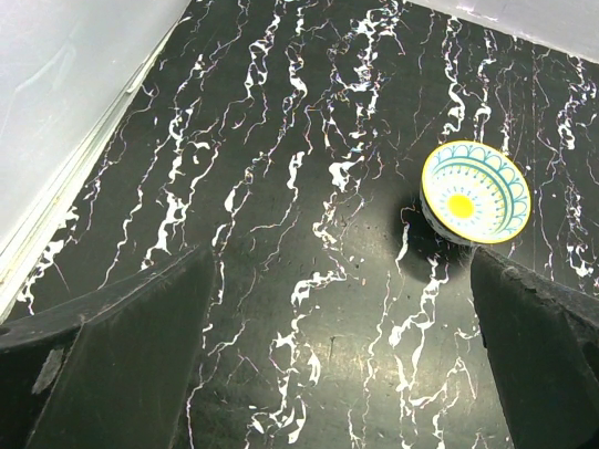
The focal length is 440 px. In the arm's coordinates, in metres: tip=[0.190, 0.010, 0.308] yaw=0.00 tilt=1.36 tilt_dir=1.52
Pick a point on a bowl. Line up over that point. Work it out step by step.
Bowl: pixel (476, 200)
Where the gripper would land: (278, 361)
Gap right in the picture ≈ 0.213 m
Gap up in the picture ≈ 0.180 m
Picture right, in the arm's axes = (cos(yaw), sin(yaw)) = (cos(0.00), sin(0.00)) = (1.000, 0.000)
Picture up, in the arm's axes = (-sin(yaw), cos(yaw)) = (0.000, 1.000)
Move = gap right * picture right + gap up * picture up = 0.213 * (1.000, 0.000) + 0.180 * (0.000, 1.000) = (0.213, 0.180) m
Goal = tip + move = (0.190, 0.010) + (0.213, 0.180) = (0.403, 0.190) m
Distance to move = sqrt(0.213^2 + 0.180^2) = 0.279 m
Lined up to begin with (within 0.02 m)? 0.279 >= 0.02, so no
